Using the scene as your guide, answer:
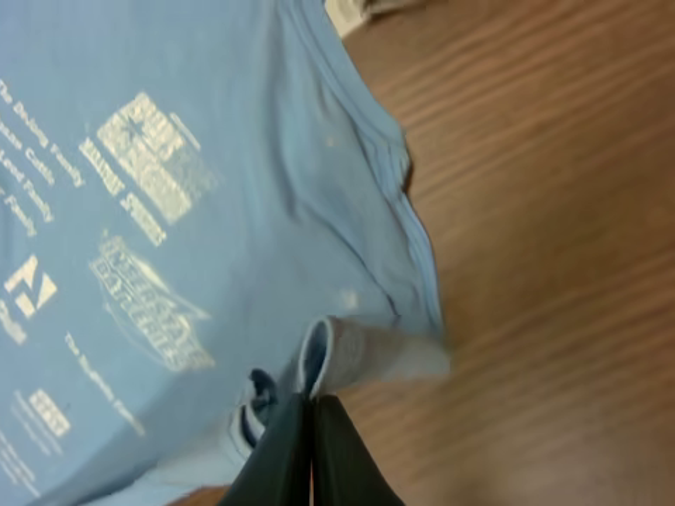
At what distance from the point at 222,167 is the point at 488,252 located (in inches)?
7.21

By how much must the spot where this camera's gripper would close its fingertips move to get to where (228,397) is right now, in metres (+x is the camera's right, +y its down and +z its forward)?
(-0.072, 0.069, 0.229)

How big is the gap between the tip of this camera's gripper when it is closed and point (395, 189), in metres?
0.212

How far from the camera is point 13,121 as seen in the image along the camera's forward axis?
347 mm

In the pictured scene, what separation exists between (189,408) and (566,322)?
0.854ft

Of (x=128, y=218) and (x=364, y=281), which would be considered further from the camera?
(x=128, y=218)

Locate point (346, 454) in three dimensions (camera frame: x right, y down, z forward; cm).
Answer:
(0.1, 2.9, 6.6)

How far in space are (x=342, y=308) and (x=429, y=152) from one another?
113 mm

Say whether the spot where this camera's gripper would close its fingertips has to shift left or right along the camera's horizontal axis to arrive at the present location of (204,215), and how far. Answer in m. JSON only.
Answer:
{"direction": "left", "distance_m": 0.088}

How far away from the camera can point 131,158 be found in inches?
12.87

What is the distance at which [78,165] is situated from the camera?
0.337m

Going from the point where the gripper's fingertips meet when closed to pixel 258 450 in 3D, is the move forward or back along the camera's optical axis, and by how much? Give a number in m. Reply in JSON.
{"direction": "back", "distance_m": 0.028}

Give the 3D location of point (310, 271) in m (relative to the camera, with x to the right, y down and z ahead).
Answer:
(-0.019, 0.013, 0.304)

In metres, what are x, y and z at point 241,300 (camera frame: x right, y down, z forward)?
(-0.068, 0.033, 0.316)

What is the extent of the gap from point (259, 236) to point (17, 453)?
290 mm

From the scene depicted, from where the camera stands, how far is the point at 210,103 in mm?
311

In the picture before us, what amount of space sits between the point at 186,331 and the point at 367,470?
0.290 metres

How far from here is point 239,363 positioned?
0.320 m

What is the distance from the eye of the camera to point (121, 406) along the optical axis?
34.3cm

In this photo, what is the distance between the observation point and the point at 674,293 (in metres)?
0.262

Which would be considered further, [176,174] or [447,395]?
[176,174]

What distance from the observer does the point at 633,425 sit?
0.887ft

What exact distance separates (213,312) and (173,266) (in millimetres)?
45

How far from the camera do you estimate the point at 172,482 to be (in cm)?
33.0

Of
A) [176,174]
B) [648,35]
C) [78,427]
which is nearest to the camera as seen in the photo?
[648,35]

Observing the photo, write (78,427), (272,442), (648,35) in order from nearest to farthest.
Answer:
(272,442) → (648,35) → (78,427)

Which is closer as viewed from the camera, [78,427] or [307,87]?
[307,87]
